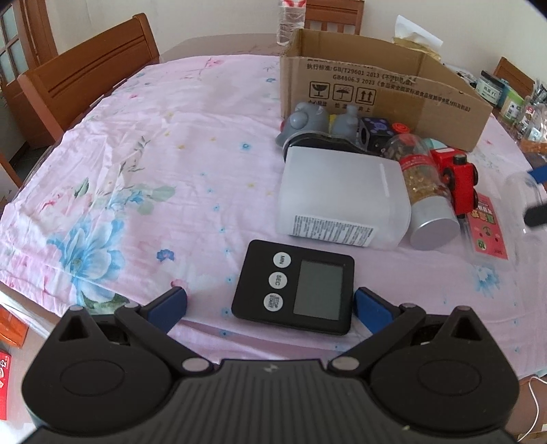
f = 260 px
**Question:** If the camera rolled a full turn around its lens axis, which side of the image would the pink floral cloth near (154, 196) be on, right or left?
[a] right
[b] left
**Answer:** [b] left

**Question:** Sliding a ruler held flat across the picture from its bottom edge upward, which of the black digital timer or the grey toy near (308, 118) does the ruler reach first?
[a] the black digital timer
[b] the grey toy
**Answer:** [a] the black digital timer

